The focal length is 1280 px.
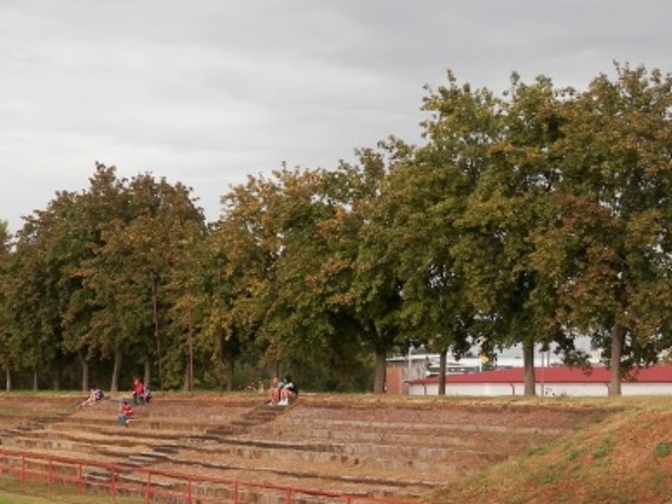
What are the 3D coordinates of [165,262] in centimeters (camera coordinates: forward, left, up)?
(6848, 916, -55)

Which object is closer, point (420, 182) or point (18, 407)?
point (420, 182)

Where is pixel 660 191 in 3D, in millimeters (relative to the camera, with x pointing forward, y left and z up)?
(41147, -10232, 1906)

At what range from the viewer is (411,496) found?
31.8 m

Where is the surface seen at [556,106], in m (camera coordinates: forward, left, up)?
(44.32, -7.51, 4.96)

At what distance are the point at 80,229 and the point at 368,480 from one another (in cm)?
4573

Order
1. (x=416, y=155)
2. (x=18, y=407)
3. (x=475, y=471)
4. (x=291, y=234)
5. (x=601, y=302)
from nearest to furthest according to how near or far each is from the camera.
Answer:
(x=475, y=471) → (x=601, y=302) → (x=416, y=155) → (x=291, y=234) → (x=18, y=407)

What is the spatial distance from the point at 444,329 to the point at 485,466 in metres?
16.8

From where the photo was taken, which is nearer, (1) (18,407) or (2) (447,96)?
(2) (447,96)

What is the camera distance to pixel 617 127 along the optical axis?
4111 cm

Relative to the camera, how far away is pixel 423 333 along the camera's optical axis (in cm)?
4999

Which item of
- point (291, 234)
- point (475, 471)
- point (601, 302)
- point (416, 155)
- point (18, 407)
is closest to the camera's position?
point (475, 471)

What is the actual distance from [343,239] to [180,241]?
1488 centimetres

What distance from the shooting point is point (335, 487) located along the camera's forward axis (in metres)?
34.1

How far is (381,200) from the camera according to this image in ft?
168

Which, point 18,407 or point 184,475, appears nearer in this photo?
point 184,475

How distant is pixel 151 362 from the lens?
7533 centimetres

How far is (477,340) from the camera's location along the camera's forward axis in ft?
160

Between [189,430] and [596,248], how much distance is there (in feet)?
57.3

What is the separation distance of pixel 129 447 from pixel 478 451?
18.2 metres

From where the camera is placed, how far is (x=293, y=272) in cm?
5413

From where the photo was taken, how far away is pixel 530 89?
149ft

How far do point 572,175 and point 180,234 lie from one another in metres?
30.8
